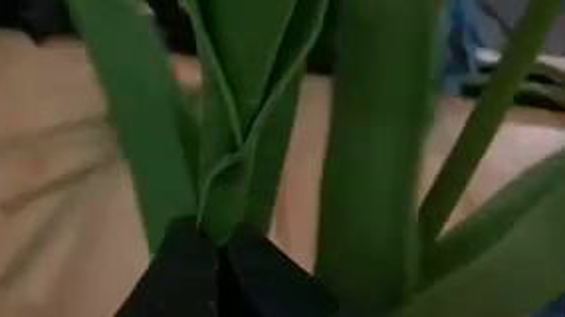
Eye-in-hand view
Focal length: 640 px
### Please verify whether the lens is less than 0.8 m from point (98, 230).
Yes

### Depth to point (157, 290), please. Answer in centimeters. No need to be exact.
8 cm

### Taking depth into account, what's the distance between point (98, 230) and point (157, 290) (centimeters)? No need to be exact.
37 cm

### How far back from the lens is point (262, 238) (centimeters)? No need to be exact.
10 cm

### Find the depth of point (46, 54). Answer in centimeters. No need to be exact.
65 cm

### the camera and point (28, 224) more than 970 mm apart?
No

